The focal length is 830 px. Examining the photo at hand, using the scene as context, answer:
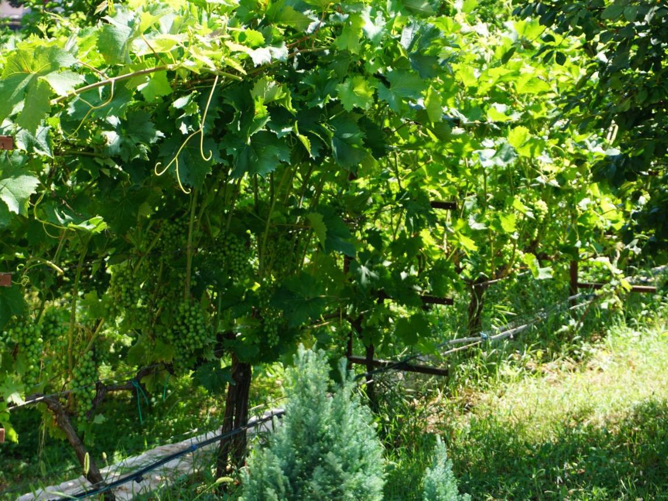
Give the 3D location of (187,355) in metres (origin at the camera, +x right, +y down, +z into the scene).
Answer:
(-0.58, 0.41, 3.28)

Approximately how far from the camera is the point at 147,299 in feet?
11.1

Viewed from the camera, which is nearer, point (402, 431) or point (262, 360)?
point (262, 360)

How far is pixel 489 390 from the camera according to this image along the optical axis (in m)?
5.05

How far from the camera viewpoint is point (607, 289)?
6.01m

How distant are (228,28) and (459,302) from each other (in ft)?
14.6

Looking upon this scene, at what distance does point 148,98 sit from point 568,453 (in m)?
2.75

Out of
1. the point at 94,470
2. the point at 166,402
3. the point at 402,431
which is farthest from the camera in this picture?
the point at 166,402

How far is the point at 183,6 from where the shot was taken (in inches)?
108

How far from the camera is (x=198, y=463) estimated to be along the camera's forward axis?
3.72 m

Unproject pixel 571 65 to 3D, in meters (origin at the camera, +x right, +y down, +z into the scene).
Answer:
(1.36, -1.06, 4.71)

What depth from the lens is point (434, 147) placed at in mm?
3650

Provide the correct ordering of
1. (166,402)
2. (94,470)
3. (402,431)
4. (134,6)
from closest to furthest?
1. (134,6)
2. (94,470)
3. (402,431)
4. (166,402)

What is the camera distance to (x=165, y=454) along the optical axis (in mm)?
4184

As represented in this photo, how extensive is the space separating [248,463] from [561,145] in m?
3.22

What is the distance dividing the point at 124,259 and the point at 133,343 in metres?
0.77

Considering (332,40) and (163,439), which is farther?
(163,439)

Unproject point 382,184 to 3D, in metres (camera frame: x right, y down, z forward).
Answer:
(0.25, -0.35, 4.29)

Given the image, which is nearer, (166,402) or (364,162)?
(364,162)

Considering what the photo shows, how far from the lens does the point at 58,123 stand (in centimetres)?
257

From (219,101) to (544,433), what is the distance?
2577 mm

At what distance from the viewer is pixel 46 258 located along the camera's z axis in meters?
3.27

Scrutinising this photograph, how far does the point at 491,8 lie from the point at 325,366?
621cm
